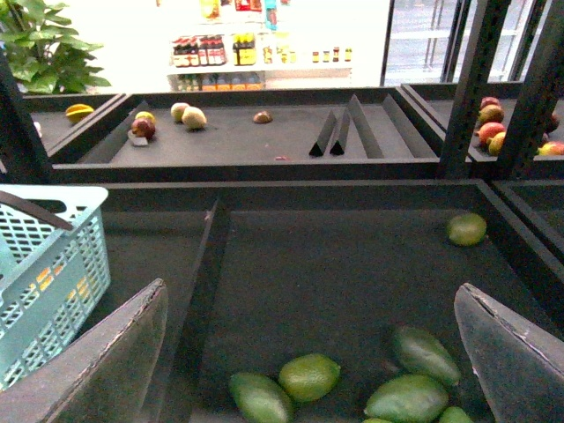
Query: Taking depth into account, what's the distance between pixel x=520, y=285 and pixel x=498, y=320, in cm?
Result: Around 69.6 cm, point to point.
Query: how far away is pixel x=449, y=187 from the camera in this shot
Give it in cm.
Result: It's about 82.8 cm away.
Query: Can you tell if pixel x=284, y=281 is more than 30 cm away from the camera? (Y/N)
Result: Y
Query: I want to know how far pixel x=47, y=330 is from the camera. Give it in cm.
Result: It's roughly 47.5 cm from the lens.
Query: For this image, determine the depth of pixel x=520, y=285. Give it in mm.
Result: 648 mm or so.
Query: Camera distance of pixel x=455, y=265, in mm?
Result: About 695 mm from the camera.
